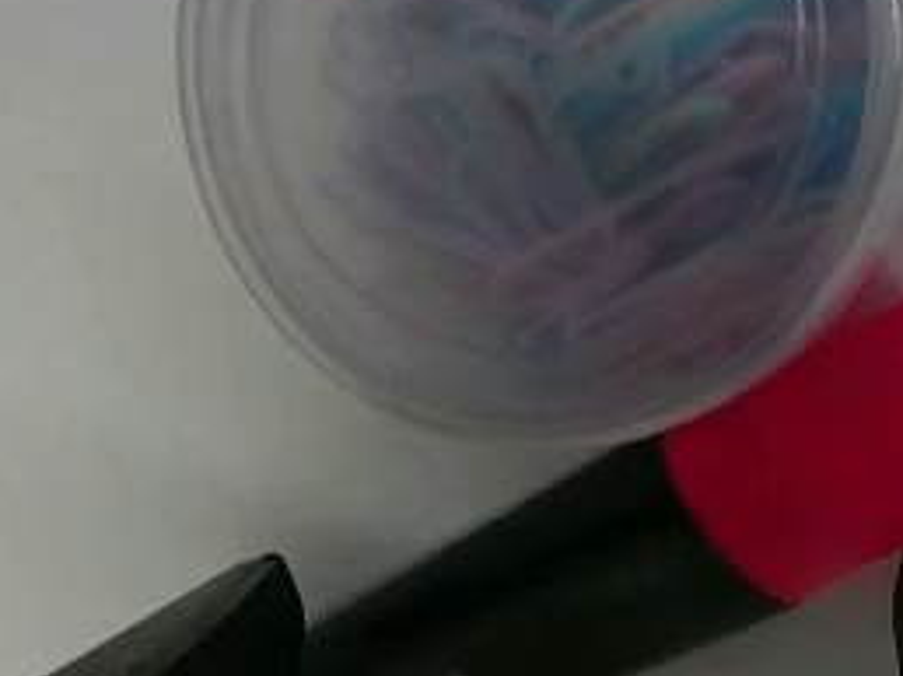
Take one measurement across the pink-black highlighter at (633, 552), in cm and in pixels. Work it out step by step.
True size ≈ 2.2 cm
Edge pixels: (589, 465), (682, 649)
Size in the image = sqrt((682 - 589)^2 + (649 - 465)^2) = 206 px
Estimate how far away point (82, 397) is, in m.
0.183
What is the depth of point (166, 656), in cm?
11.2
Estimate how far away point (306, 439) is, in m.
0.174
